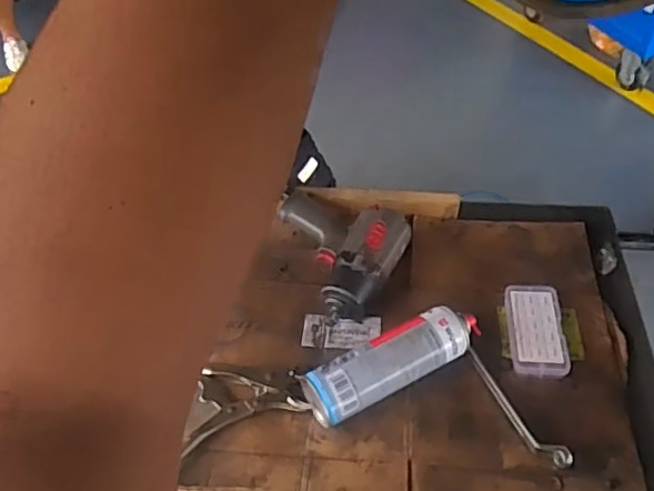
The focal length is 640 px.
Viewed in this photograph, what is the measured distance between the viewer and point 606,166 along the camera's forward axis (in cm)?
244.9

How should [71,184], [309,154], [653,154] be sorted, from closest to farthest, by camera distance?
1. [71,184]
2. [309,154]
3. [653,154]

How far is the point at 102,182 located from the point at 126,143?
0.01 meters

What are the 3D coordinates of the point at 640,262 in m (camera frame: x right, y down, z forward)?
(0.430, 0.024, 0.875)

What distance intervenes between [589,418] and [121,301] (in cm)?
70.0

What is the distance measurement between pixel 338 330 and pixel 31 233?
690 mm

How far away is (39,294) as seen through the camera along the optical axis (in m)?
0.16

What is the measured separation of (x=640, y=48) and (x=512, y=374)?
7.428 feet

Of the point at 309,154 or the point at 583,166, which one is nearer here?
the point at 309,154

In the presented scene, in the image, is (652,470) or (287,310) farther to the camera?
(287,310)

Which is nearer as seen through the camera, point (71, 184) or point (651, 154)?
point (71, 184)

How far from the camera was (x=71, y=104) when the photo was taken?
0.16 metres

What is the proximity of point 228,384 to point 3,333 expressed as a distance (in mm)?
630

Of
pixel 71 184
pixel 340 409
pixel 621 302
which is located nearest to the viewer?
pixel 71 184

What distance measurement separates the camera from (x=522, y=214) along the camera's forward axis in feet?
3.11

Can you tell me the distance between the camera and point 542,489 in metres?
0.69

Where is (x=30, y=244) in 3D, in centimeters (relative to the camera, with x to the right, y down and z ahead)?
(-7.3, 0.0, 15.6)

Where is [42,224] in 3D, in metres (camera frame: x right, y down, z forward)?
(-0.070, -0.005, 0.157)

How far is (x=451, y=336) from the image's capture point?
2.479ft

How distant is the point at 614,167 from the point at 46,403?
257.3 centimetres

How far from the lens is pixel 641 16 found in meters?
2.52

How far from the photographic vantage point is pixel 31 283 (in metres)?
0.16

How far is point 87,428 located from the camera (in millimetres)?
164
